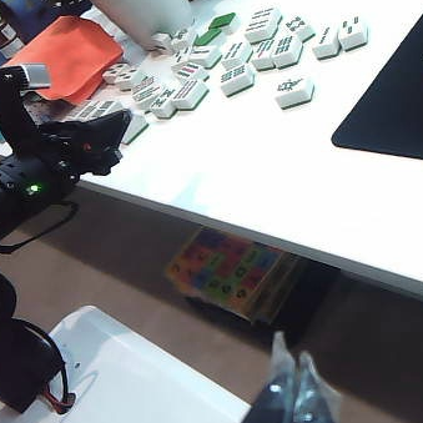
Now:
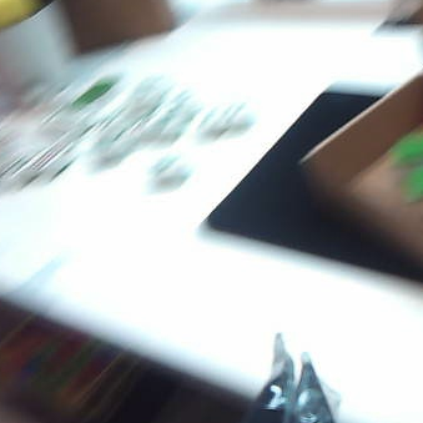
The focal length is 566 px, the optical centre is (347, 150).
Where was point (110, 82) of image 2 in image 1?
[226, 19]
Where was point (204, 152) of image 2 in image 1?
[325, 69]
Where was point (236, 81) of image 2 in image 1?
[346, 0]
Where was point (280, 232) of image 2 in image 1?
[411, 137]
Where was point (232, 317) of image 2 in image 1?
[375, 220]
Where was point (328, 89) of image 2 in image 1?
out of view
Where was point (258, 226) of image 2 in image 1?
[389, 134]
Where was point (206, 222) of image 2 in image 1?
[336, 136]
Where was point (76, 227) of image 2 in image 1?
[217, 153]
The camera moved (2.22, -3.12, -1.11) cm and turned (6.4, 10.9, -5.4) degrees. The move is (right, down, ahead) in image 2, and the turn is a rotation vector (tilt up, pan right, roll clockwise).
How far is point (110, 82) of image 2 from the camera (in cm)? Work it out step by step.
Same point in image 1: (226, 19)
Lens distortion: small
With the camera's turn undone = (226, 19) rotated by (-6.4, -10.9, 5.4) degrees = (122, 62)
Shift in y = 62 - 82 = -20 px
Pixels from centre = 62 - 150 = -88 px
Depth = (focal length · move down - pixels from centre · move ahead) / shift = (566 · (-3.12) - (-88) · (-1.11)) / (-20) = (-1765.92 - 97.68) / (-20) = -1863.6 / (-20) = 93.2 cm
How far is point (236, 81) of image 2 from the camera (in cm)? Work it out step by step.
Same point in image 1: (346, 0)
Lens distortion: small
With the camera's turn undone = (346, 0) rotated by (-6.4, -10.9, 5.4) degrees = (250, 60)
Shift in y = 60 - 81 = -21 px
Pixels from centre = 60 - 150 = -90 px
Depth = (focal length · move down - pixels from centre · move ahead) / shift = (566 · (-3.12) - (-90) · (-1.11)) / (-21) = (-1765.92 - 99.9) / (-21) = -1865.82 / (-21) = 88.8 cm
